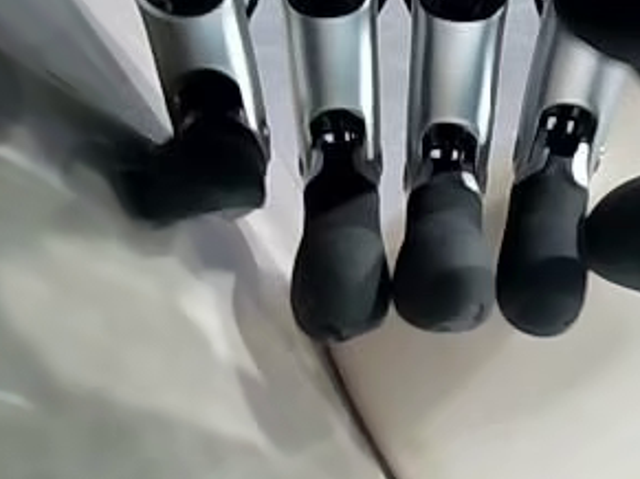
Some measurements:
Operator: How far off is the point at (x=102, y=280) from whoever took this picture? I need it in cm.
Robot: 9.2 cm
Operator: how much deeper in the frame is the point at (x=157, y=209) than the point at (x=5, y=363)
I need it in cm.
Robot: 5.2 cm
Operator: From where this photo was taken, how far away is the point at (x=232, y=242)? I need it in cm.
Robot: 15.4 cm
Operator: What's the camera's distance to the point at (x=372, y=251)? I need it in cm.
Robot: 12.7 cm
Operator: Find which of the point at (x=97, y=286) and the point at (x=363, y=249) lies farther from the camera.
Robot: the point at (x=363, y=249)
Operator: What is the Euclidean distance between the point at (x=363, y=249) and the point at (x=97, y=286)? I need it in cm.
Robot: 5.0 cm
